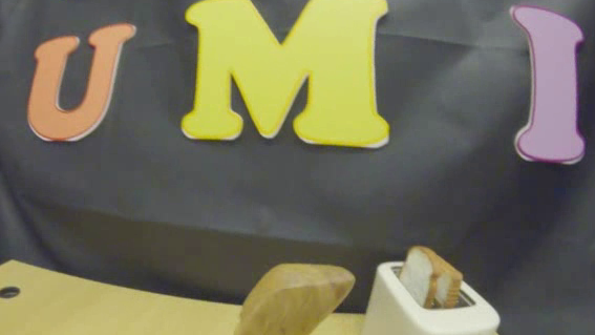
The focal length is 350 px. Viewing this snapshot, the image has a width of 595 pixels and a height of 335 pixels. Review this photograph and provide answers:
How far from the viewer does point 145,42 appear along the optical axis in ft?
2.085

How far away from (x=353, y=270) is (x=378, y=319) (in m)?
0.121

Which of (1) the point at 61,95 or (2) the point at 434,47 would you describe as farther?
(1) the point at 61,95

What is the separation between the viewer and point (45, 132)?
2.167ft

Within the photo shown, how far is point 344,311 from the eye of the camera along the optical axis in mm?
587

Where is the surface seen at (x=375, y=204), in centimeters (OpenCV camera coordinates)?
(12.4, 6.2, 53.6)

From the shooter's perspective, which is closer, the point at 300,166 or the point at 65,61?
the point at 300,166

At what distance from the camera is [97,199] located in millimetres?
622

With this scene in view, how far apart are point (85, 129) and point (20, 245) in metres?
0.442

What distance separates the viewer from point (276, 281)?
0.098 metres

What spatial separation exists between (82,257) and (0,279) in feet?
0.756

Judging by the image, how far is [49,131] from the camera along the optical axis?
0.658 meters

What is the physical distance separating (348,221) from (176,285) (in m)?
0.364

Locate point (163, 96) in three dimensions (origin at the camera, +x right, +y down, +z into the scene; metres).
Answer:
(-0.248, -0.164, 0.616)

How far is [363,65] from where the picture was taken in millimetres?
539

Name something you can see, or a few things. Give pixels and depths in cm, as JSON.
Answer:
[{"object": "wooden spoon", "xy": [281, 322], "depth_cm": 9.4}]

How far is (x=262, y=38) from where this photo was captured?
0.575 meters
